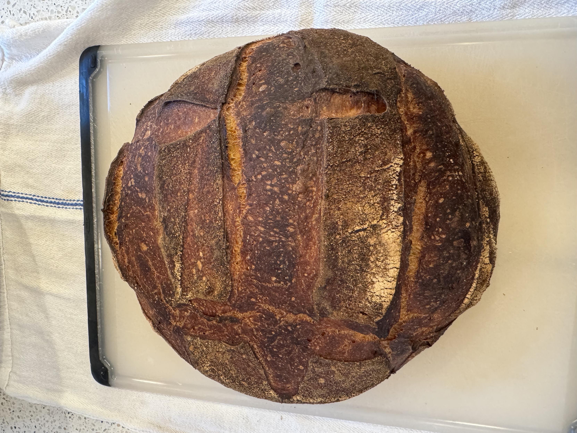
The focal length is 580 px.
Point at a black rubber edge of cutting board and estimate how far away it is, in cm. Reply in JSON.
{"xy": [88, 202], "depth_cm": 52.6}
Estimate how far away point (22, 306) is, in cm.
57.5
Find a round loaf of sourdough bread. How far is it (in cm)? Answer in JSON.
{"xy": [302, 216], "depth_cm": 31.6}
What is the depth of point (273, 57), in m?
0.343
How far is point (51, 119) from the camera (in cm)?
54.1
